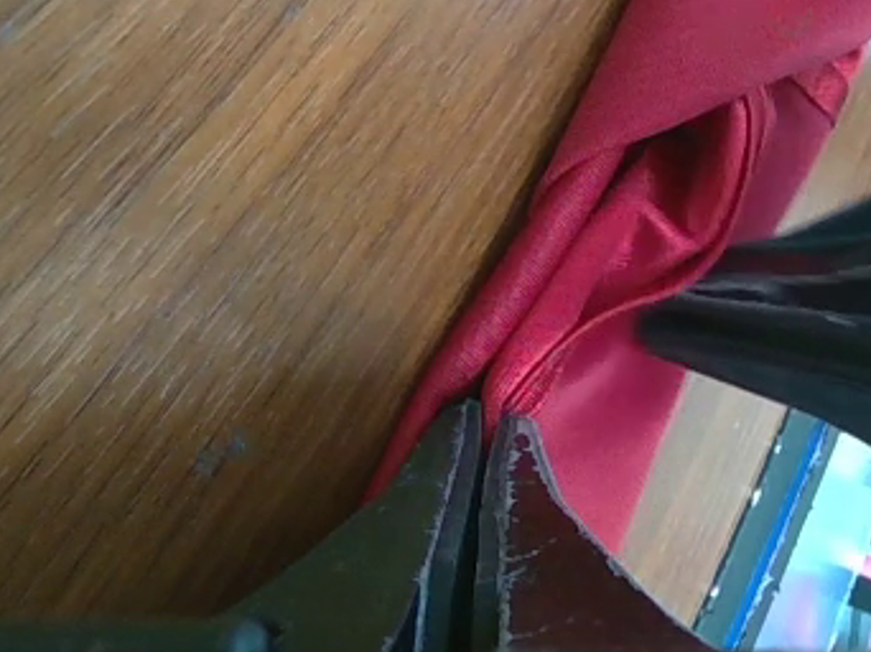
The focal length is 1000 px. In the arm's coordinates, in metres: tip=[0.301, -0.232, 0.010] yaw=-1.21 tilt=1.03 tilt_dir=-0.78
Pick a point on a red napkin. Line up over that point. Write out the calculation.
Red napkin: at (701, 126)
Going straight down, the gripper lands at: (445, 415)
Gap right in the image: about 0.049 m
Gap up in the image: about 0.036 m
Image right, in the arm's axes = (cos(yaw), sin(yaw)) = (cos(-1.21), sin(-1.21)) = (0.353, -0.936)
Image up, in the arm's axes = (-sin(yaw), cos(yaw)) = (0.936, 0.353)
Move = gap right * image right + gap up * image up = 0.049 * (0.353, -0.936) + 0.036 * (0.936, 0.353) = (0.051, -0.033) m
Target = tip + move = (0.301, -0.232) + (0.051, -0.033) = (0.352, -0.265) m
Distance to move = sqrt(0.051^2 + (-0.033)^2) = 0.061 m
Lined up to begin with (within 0.02 m)? 0.061 >= 0.02, so no
